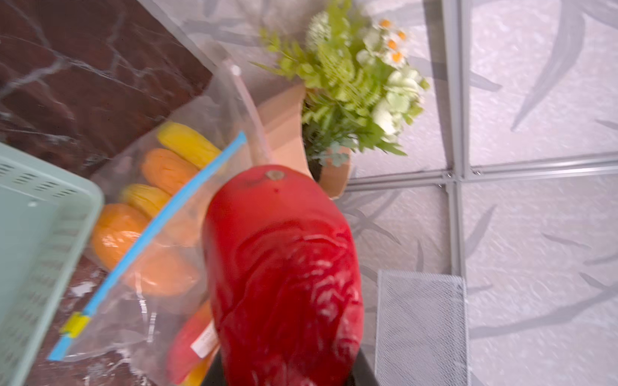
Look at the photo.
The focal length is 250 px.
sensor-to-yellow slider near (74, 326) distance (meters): 0.159
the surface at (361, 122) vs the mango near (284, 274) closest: mango near (284, 274)
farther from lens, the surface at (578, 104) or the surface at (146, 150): surface at (578, 104)
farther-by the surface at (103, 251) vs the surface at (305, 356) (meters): 0.198
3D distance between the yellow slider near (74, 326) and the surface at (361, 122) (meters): 0.319
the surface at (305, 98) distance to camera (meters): 0.389
